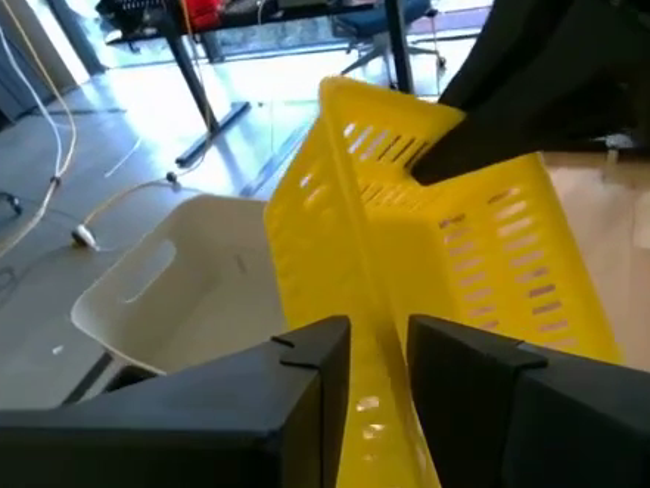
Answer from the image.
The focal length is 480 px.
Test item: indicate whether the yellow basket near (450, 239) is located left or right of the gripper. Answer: Right
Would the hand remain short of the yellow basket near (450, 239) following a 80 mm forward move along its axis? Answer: Yes
